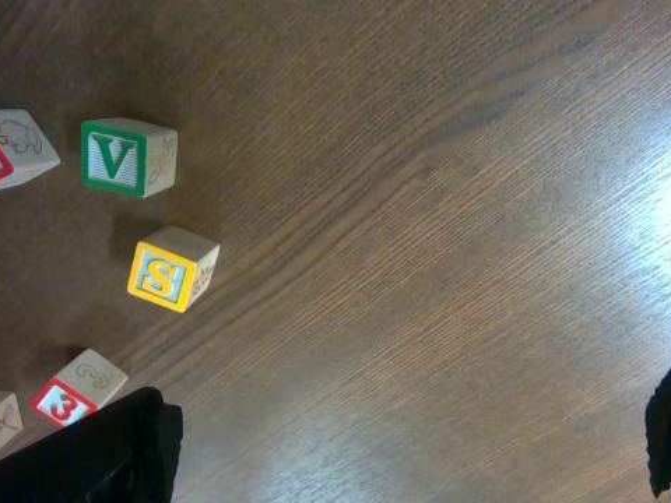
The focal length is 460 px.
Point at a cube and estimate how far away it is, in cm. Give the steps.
Pixel: (175, 259)
Opposite edges: (160, 303), (184, 230)
Span in pixels = sqrt((184 - 160)^2 + (303 - 230)^2) = 77 px
Physical span: about 4.0 cm
Distance from the camera = focal length * physical span / span in pixels = 460 * 4.0 / 77 = 23.9 cm
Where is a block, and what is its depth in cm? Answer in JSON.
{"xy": [0, 152], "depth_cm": 20.6}
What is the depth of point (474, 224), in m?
0.24
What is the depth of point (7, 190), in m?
0.24
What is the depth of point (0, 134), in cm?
20.9
